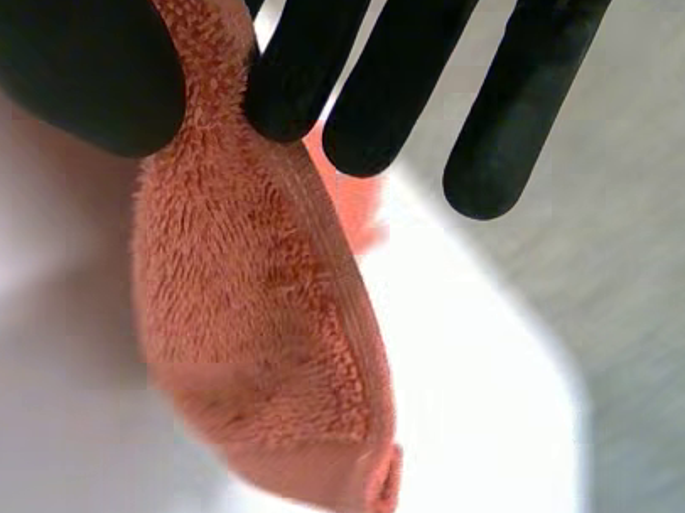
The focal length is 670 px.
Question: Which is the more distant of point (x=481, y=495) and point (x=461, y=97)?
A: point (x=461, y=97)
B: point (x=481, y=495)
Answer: A

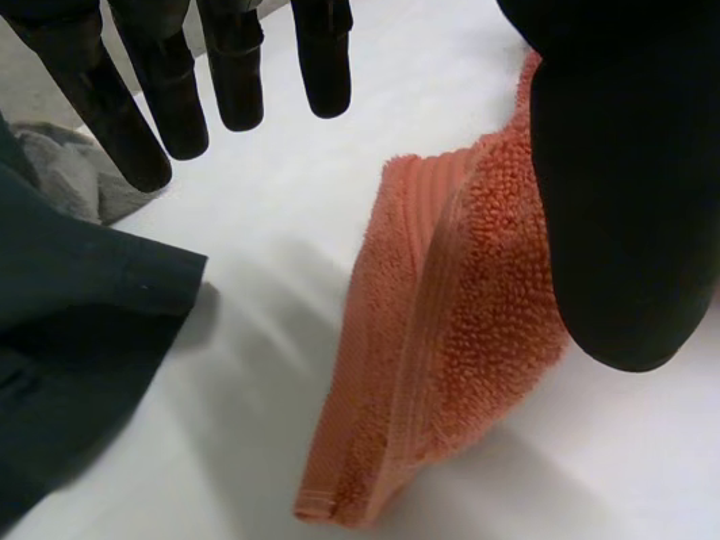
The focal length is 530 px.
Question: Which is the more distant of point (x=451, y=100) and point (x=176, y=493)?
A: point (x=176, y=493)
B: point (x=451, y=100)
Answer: B

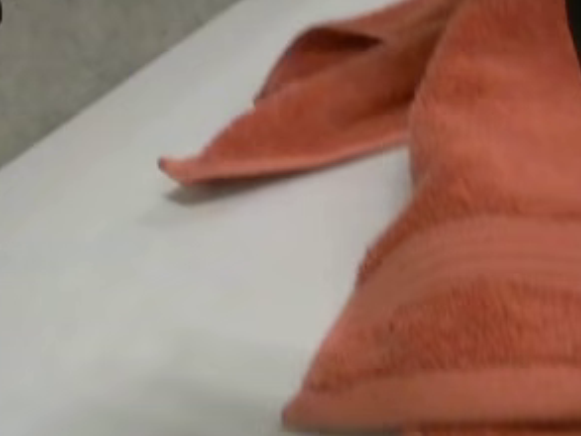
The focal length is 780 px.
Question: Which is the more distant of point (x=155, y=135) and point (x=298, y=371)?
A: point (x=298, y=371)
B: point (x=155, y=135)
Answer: B

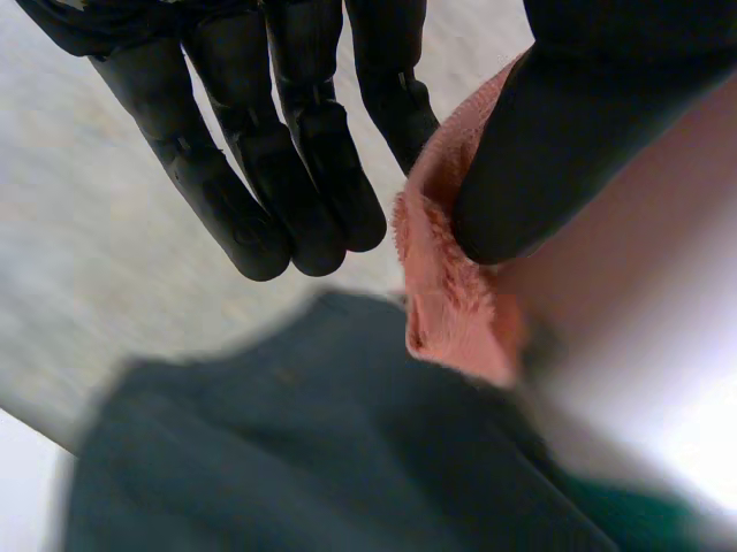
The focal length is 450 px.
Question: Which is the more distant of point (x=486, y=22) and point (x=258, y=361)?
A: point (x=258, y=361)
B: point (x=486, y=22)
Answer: B

